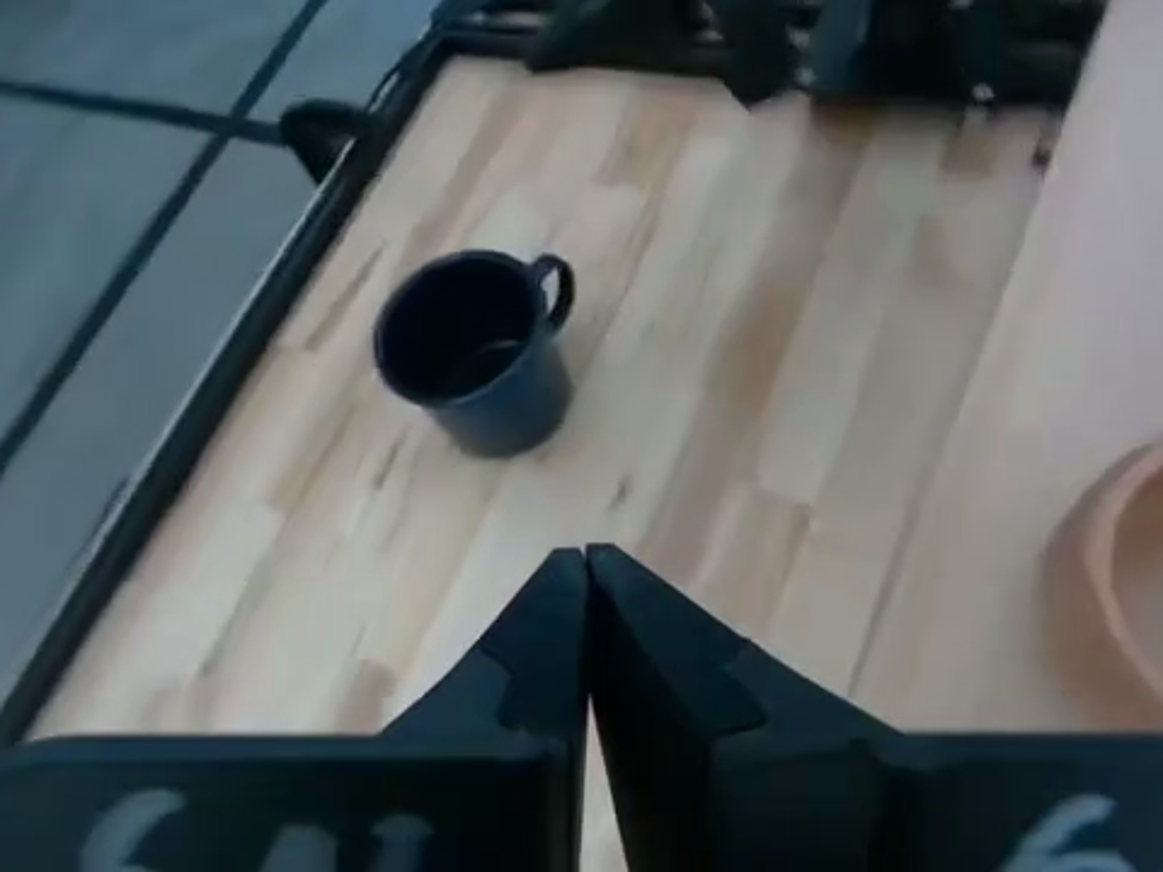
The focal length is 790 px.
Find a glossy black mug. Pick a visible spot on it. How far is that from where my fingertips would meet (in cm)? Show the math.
Where the fingertips would meet: pixel (579, 582), depth: about 11.0 cm
Glossy black mug: pixel (478, 352), depth: about 50.3 cm
Forward = object depth - fingertip depth = 50.3 - 11.0 = 39.3 cm
Right of the fingertips: about -2.8 cm
Down from the fingertips: about -7.8 cm
Total distance = sqrt(forward^2 + right^2 + down^2) = sqrt(39.3^2 + (-2.8)^2 + (-7.8)^2) = 40.2 cm
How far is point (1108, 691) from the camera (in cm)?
19.6
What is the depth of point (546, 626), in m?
0.08
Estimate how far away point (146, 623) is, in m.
0.53
